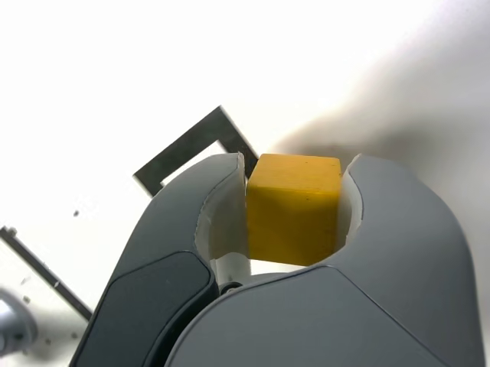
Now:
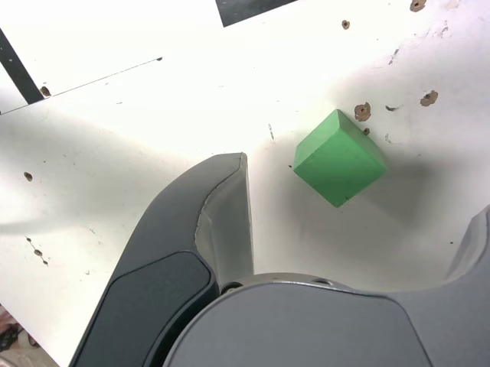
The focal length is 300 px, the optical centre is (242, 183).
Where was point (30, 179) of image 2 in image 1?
out of view
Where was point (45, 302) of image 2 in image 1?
out of view
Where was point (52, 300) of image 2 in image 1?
out of view
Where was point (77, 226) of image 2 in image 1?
out of view
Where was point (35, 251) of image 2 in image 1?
out of view
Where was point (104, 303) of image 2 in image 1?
on the gripper
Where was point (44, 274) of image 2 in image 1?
out of view
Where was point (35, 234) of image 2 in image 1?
out of view
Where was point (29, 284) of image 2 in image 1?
out of view
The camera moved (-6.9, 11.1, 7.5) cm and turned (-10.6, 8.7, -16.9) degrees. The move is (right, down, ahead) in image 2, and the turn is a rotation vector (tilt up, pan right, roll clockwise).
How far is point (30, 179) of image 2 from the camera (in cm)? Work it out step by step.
Match in image 1: out of view, so can't triangulate
Depth by eye ≈ 30.4 cm
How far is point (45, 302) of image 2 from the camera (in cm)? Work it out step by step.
Match in image 1: out of view, so can't triangulate
Depth by eye ≈ 42.4 cm
